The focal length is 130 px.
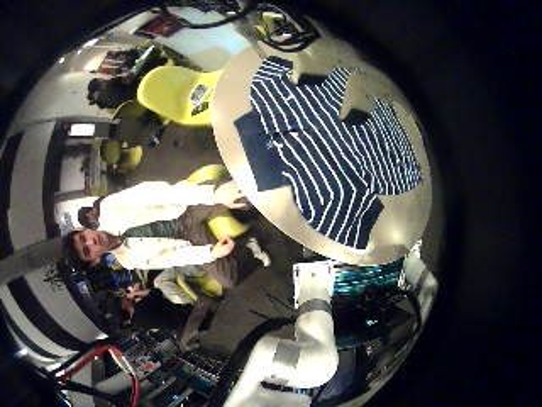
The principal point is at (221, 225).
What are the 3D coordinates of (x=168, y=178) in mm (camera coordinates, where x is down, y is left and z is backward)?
(-683, 754, -1703)

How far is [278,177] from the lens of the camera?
0.279 meters

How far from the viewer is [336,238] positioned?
23.4 centimetres

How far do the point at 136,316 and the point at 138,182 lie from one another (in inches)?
92.93

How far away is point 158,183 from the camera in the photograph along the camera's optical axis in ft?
1.848

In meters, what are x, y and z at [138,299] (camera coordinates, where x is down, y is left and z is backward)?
(0.740, 0.828, -1.022)

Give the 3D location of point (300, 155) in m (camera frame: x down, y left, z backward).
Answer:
(-0.164, -0.185, -0.239)

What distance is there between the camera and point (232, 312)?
1503 mm

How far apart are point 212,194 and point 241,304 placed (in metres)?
1.447

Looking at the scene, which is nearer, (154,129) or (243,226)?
(243,226)

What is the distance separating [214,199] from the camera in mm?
543

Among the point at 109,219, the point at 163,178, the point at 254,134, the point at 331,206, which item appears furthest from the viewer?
the point at 163,178

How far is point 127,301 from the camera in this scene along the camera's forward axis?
0.925 meters

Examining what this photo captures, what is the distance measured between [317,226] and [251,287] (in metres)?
1.275

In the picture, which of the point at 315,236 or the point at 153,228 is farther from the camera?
the point at 153,228

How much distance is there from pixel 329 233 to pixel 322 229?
1.9cm

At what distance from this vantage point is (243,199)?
519 millimetres

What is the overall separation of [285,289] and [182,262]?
1056 millimetres

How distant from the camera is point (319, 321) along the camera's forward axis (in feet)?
0.574

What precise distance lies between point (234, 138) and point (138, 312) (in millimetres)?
1435

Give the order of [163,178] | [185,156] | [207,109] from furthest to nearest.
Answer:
[163,178] → [185,156] → [207,109]

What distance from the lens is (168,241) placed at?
711 mm
